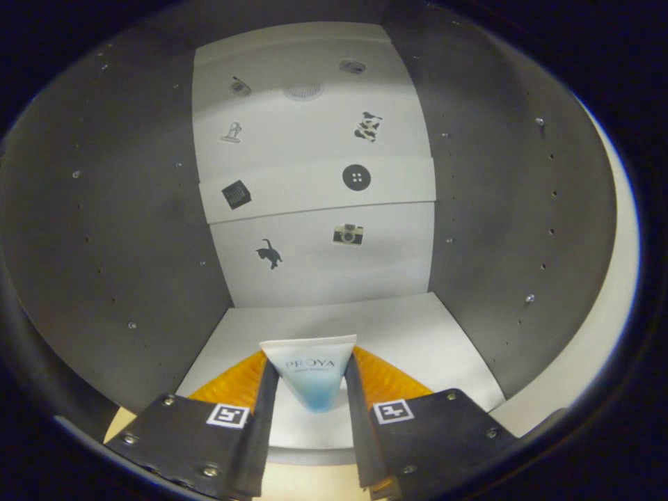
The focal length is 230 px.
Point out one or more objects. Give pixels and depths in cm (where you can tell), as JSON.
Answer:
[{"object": "open cabinet", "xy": [104, 229]}, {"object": "button", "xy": [356, 177], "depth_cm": 30.2}, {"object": "cat", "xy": [270, 253], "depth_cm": 32.9}, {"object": "white back wall", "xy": [313, 133], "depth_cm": 27.9}, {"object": "white floor", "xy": [417, 334], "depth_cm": 25.7}]

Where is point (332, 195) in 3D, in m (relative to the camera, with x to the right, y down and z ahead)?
(-0.001, -0.088, 0.307)

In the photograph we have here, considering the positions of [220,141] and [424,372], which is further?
[220,141]

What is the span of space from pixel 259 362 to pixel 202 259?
23.6 centimetres

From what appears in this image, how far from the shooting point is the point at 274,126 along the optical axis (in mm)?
270

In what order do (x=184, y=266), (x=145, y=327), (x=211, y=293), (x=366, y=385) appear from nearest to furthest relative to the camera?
(x=366, y=385), (x=145, y=327), (x=184, y=266), (x=211, y=293)

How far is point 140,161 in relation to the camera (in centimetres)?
15.6

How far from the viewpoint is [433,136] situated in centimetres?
26.6

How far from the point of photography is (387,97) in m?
0.262

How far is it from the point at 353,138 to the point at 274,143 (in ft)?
0.360

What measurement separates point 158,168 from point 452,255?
391 millimetres

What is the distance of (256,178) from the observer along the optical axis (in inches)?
11.54

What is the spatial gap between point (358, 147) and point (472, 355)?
1.110 feet

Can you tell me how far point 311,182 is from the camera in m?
0.301

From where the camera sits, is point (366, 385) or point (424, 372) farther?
point (424, 372)

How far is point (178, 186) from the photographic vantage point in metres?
0.234

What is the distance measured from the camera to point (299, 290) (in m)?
0.350

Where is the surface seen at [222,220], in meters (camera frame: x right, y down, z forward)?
(-0.165, -0.052, 0.308)
